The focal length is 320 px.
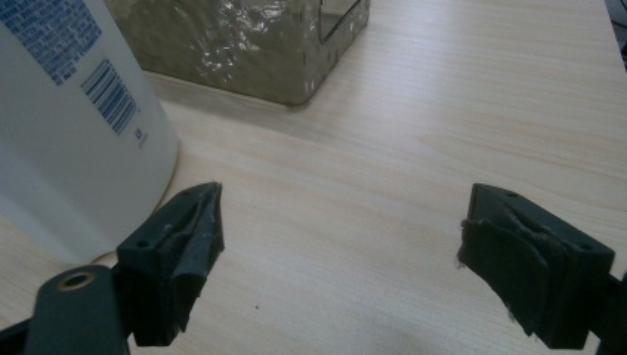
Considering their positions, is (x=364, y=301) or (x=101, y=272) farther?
(x=364, y=301)

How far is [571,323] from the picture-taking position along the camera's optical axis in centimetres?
6.5

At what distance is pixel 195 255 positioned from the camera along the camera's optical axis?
0.072m

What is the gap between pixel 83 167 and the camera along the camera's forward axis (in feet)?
0.437

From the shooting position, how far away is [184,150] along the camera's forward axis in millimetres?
216

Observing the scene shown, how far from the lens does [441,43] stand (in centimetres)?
27.2

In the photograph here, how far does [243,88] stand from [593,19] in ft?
1.002

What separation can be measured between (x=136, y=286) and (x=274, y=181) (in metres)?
0.131

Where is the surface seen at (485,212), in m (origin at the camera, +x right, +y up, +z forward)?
(0.046, -0.009, 0.085)

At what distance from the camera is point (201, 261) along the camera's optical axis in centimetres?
7.2

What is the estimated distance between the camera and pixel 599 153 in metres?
0.188

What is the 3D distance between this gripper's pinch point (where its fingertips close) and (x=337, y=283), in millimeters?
59

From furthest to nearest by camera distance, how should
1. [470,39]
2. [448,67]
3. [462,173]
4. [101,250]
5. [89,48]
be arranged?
[470,39] > [448,67] > [462,173] > [101,250] > [89,48]

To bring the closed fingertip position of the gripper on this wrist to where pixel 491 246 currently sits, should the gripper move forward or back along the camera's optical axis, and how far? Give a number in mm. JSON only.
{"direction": "back", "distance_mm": 31}

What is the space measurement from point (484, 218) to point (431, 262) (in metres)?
0.076

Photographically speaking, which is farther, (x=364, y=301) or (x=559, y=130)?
(x=559, y=130)

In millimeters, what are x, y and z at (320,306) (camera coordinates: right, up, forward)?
(3, -59, 146)

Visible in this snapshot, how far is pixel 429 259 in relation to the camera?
6.12 inches

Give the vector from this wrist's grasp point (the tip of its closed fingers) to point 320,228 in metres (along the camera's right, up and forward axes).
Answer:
(-0.005, -0.021, 0.059)

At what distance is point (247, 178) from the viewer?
0.645 ft

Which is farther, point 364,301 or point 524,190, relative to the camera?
point 524,190

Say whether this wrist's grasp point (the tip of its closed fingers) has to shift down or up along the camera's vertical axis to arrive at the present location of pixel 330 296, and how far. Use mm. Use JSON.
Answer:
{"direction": "down", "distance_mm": 48}

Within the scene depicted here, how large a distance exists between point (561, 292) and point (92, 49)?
0.574 feet

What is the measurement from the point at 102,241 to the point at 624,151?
0.290 meters

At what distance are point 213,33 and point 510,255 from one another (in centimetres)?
20.5

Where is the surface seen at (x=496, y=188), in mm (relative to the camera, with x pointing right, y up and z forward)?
(49, -3, 86)

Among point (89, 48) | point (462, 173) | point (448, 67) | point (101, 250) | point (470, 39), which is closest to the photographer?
point (89, 48)
